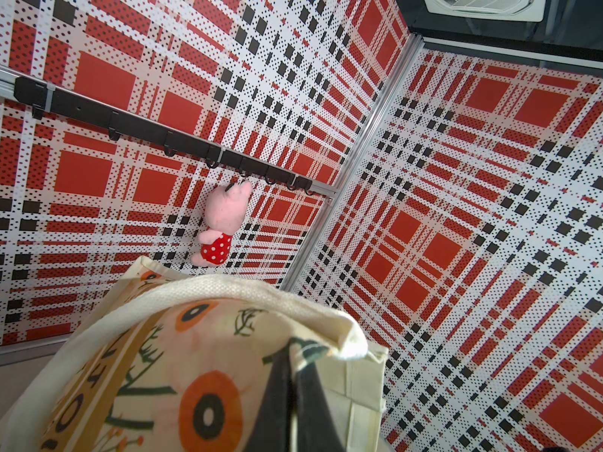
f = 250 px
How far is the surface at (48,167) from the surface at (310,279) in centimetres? 78.0 cm
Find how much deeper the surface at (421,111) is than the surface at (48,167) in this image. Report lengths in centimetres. 39.6 cm
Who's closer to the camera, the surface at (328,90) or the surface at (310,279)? the surface at (328,90)
